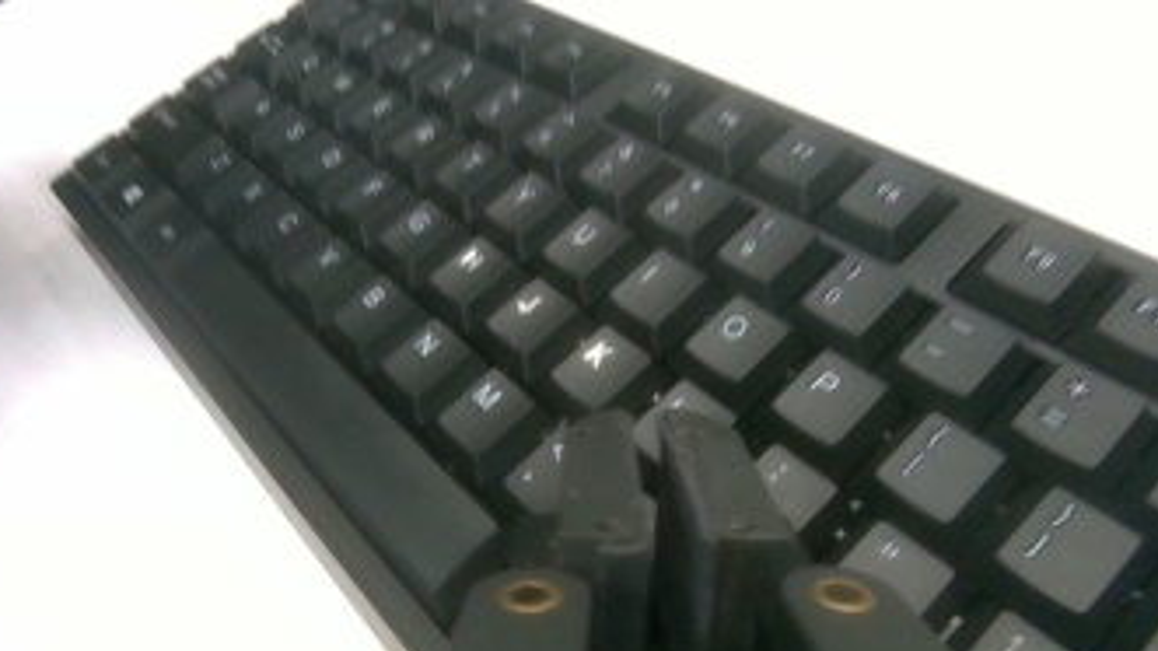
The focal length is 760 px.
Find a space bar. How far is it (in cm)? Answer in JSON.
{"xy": [425, 523], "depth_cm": 12.6}
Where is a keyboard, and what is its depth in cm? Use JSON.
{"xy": [460, 229], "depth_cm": 16.0}
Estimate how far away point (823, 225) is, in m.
0.14
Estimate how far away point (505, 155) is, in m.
0.17
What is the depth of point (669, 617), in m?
0.09
